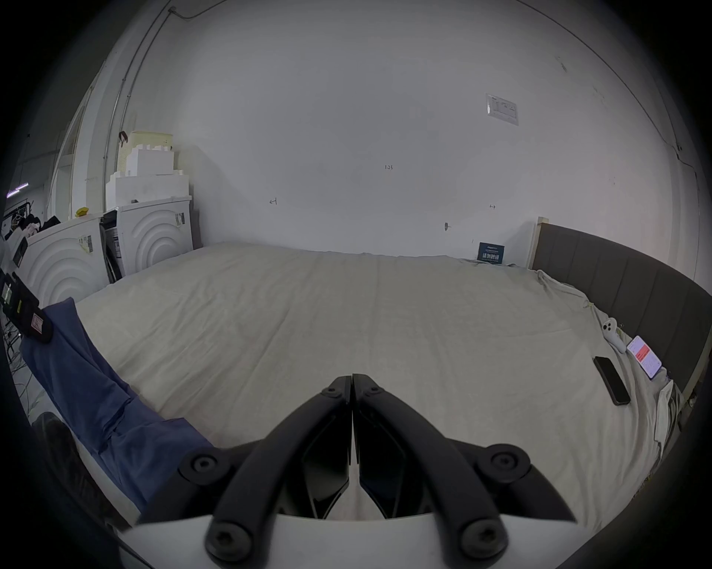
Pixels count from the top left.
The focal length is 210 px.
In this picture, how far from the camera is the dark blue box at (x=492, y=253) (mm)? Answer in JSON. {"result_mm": 1070}
